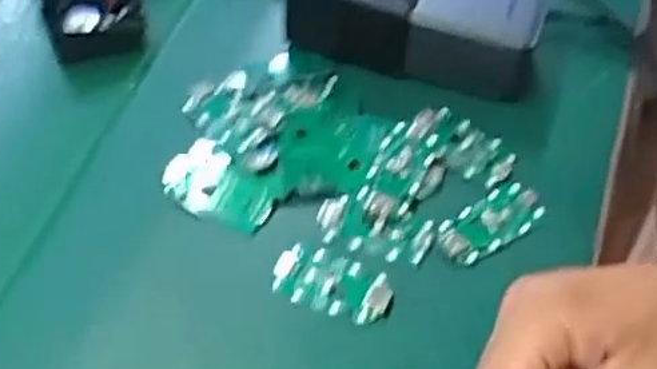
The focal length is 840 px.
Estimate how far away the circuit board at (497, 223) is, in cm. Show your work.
Edges: (441, 254), (537, 195)
Real span ~ 6.4 cm
Span in pixels = sqrt((537 - 441)**2 + (254 - 195)**2) = 113 px
Distance from the camera = focal length * real span / span in pixels = 840 * 6.4 / 113 = 47.6 cm
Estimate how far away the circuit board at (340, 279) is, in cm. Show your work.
Edges: (274, 264), (392, 303)
Real span ~ 6.7 cm
Span in pixels = sqrt((392 - 274)**2 + (303 - 264)**2) = 124 px
Distance from the camera = focal length * real span / span in pixels = 840 * 6.7 / 124 = 45.4 cm
